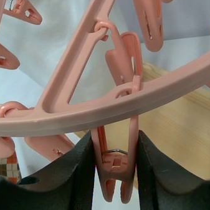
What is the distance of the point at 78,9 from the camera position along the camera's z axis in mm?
431

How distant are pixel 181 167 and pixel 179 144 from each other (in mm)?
423

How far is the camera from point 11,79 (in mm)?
877

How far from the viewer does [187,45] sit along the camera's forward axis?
640 mm

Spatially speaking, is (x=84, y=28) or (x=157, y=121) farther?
(x=157, y=121)

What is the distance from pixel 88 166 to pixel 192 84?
55mm

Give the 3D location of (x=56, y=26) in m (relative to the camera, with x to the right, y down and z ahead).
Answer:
(-0.088, -0.141, 0.447)

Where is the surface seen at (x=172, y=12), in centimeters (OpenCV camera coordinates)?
(17.4, -23.6, 61.2)

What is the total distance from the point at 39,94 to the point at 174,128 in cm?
44.1

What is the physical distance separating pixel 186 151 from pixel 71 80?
409mm

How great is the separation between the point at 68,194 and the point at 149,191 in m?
0.030

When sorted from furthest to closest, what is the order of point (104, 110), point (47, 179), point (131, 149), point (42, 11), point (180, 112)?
point (180, 112)
point (42, 11)
point (131, 149)
point (104, 110)
point (47, 179)

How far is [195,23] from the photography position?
0.621 meters

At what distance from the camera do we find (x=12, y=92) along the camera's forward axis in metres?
0.827

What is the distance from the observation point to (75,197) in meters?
0.076

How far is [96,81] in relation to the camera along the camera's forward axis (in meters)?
0.532

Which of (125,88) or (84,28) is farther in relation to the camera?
(84,28)

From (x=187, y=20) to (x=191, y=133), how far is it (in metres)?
0.308

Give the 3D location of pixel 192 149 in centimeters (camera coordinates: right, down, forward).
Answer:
(17.4, 8.8, 47.3)

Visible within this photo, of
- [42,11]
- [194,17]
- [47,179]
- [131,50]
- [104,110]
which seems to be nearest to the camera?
[47,179]

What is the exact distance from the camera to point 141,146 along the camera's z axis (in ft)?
0.380

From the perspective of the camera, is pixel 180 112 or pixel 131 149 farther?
pixel 180 112

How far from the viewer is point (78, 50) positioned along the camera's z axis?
0.134 m
